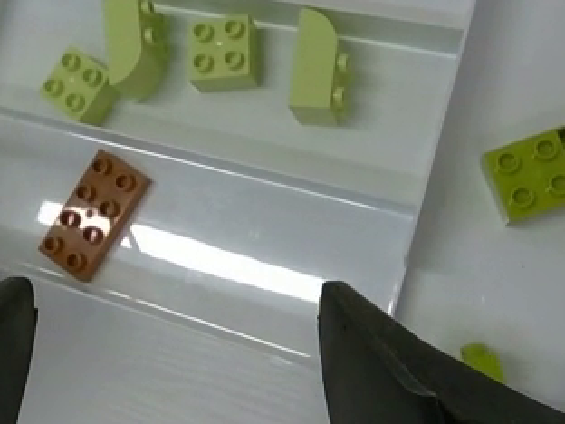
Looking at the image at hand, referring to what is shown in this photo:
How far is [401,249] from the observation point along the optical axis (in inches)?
13.26

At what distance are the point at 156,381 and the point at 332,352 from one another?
23.9cm

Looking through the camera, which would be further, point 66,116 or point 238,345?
point 66,116

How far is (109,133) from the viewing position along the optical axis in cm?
35.3

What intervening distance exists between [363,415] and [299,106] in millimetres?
230

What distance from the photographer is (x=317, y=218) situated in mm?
347

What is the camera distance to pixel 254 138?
35.9 cm

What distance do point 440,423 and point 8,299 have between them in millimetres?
82

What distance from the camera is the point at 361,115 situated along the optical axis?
0.350 metres

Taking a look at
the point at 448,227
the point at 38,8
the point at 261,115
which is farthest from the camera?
the point at 38,8

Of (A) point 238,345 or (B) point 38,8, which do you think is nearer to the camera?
(A) point 238,345

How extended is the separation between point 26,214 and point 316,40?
0.597ft

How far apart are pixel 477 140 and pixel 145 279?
174 millimetres

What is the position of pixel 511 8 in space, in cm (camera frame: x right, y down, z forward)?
(10.6, -9.6, 34.5)

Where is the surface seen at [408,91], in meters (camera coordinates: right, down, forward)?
(0.059, -0.058, 0.348)

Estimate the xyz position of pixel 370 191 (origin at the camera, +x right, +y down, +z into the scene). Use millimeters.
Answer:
(41, -10, 344)

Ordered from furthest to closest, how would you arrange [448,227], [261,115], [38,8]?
[38,8] → [261,115] → [448,227]

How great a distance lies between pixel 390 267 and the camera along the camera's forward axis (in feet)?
1.106

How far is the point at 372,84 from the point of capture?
35.2 cm

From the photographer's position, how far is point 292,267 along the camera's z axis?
1.135 ft

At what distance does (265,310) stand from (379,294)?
54 millimetres

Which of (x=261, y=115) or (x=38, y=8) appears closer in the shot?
(x=261, y=115)

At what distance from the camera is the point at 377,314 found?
0.123 m
